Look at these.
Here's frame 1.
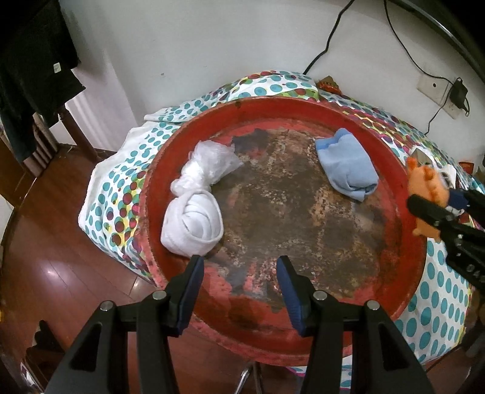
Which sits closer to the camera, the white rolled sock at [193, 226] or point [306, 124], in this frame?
the white rolled sock at [193, 226]
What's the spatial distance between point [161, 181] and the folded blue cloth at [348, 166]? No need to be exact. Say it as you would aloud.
twenty-one centimetres
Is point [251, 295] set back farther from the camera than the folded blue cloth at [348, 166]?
no
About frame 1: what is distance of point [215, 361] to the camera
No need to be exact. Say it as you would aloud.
fifty-seven centimetres
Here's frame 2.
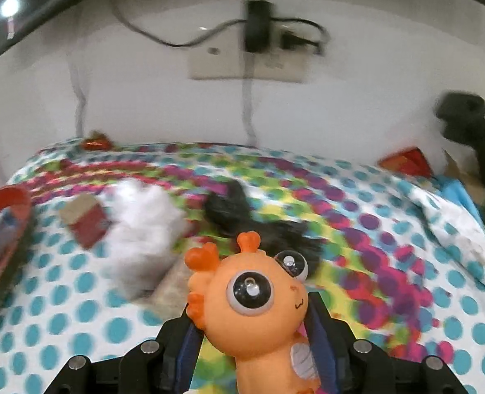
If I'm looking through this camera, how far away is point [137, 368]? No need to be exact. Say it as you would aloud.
six centimetres
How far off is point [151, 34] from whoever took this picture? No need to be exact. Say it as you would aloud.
thirty-two centimetres
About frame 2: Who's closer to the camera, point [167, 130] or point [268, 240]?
point [268, 240]
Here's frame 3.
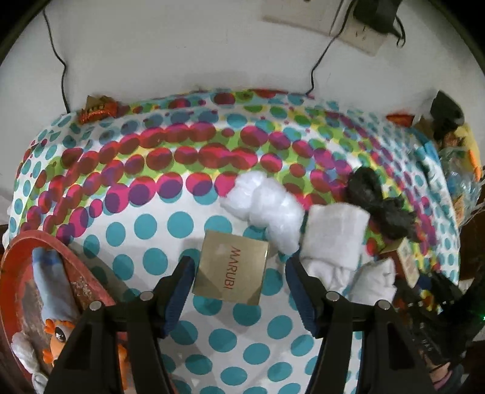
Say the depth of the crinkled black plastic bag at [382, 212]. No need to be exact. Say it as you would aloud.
sixteen centimetres
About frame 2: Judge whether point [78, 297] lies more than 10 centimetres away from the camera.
yes
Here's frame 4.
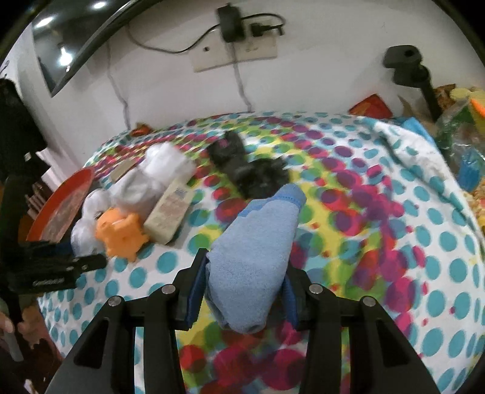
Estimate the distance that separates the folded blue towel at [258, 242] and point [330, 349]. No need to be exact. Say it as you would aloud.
seven centimetres
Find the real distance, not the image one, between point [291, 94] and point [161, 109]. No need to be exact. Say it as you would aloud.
thirty-two centimetres
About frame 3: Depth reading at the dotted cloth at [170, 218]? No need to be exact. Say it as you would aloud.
sixteen centimetres
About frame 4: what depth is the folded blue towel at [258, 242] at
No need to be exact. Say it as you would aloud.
eleven centimetres
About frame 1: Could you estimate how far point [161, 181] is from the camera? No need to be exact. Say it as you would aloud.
nineteen centimetres
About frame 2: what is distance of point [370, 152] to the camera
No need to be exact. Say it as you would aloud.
thirty-six centimetres
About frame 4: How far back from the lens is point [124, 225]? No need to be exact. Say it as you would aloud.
sixteen centimetres
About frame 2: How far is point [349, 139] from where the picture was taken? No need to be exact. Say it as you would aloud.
thirty-six centimetres
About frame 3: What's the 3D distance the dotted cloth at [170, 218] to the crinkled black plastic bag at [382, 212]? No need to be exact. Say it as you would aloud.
twenty-two centimetres
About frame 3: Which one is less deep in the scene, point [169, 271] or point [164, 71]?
point [169, 271]
